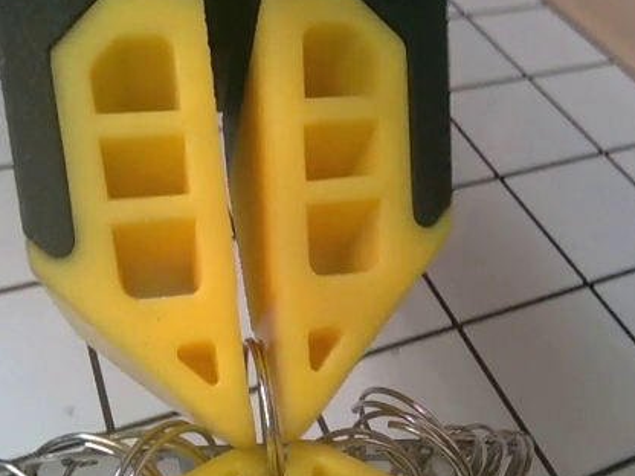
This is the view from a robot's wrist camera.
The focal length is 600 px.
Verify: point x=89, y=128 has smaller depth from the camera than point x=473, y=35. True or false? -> True
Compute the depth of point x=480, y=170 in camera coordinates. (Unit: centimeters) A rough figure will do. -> 45 cm
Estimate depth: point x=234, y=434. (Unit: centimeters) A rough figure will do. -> 8 cm
